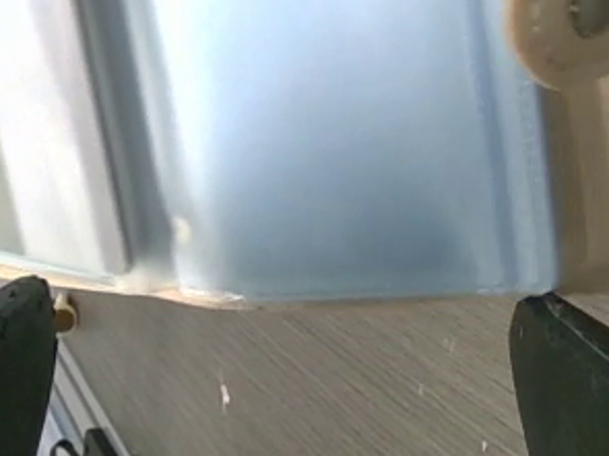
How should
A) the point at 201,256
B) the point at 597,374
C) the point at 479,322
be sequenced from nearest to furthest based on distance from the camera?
the point at 597,374
the point at 201,256
the point at 479,322

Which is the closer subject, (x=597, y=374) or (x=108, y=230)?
(x=597, y=374)

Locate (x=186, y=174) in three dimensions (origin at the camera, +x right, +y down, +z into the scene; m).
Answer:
(-0.020, -0.009, 0.155)

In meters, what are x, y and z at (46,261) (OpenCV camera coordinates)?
(-0.054, 0.007, 0.187)

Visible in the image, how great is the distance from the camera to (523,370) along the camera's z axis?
0.462ft

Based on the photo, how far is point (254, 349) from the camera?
42.0 cm

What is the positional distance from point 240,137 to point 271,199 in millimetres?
11

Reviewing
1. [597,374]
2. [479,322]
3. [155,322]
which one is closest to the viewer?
[597,374]

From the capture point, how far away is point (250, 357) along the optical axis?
1.386 feet

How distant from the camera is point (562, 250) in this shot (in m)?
0.129

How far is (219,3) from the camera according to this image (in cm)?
14.2

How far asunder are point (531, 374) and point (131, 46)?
86mm

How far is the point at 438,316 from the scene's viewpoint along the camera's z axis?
297mm

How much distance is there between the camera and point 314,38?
13.4 centimetres

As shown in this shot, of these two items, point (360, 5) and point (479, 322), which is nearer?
point (360, 5)

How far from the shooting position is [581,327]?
0.119 metres

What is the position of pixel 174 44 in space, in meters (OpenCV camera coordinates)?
(-0.022, -0.031, 0.149)

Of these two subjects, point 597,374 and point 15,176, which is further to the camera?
point 15,176

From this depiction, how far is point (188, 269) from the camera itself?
0.161 metres

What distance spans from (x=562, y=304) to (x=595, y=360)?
0.020 meters

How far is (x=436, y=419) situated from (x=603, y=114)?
18.9 centimetres

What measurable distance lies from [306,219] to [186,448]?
0.375 m
